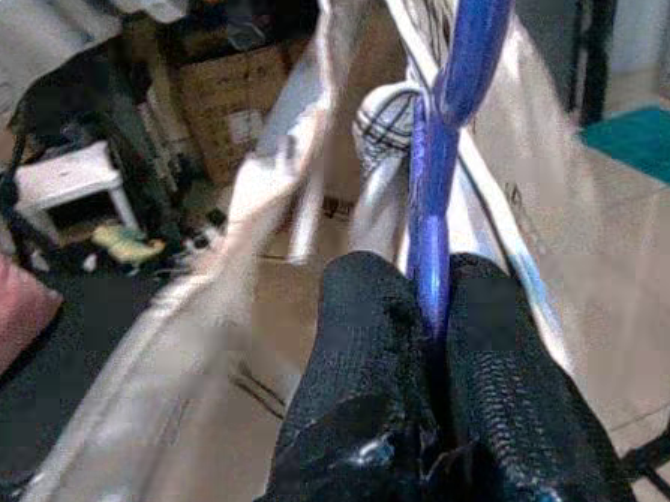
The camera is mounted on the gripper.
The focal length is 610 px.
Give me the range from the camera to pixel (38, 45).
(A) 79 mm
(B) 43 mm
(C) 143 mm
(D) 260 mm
(D)
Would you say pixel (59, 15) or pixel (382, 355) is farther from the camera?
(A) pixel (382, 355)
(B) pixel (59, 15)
(B)
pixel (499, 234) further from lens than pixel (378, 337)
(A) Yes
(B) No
(A)
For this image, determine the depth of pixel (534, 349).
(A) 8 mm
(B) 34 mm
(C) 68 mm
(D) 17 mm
(C)
